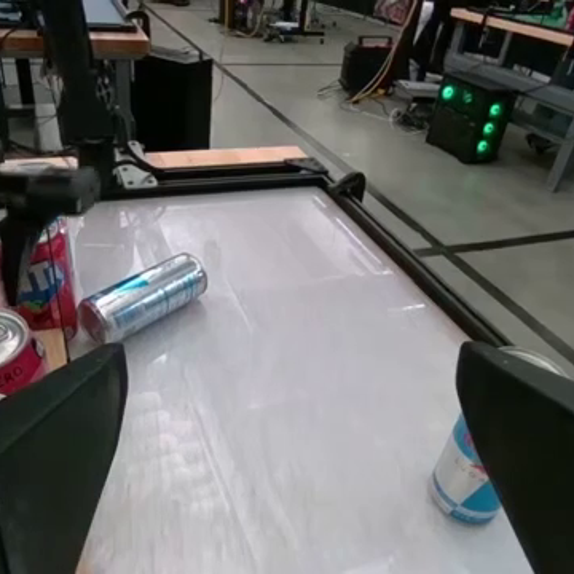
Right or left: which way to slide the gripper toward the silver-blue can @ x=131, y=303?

Left

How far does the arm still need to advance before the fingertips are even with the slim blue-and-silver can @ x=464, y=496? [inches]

7.9 inches

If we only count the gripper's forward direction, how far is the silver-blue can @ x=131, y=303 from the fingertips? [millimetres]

370 millimetres

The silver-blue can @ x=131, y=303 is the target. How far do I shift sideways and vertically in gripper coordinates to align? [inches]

Left: 4.8 inches, down: 5.4 inches

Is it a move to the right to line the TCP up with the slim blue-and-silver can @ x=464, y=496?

Yep

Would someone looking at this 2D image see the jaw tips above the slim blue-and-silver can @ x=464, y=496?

Yep

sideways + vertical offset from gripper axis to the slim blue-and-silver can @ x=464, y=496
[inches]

Right: 5.9 inches, down: 8.7 inches

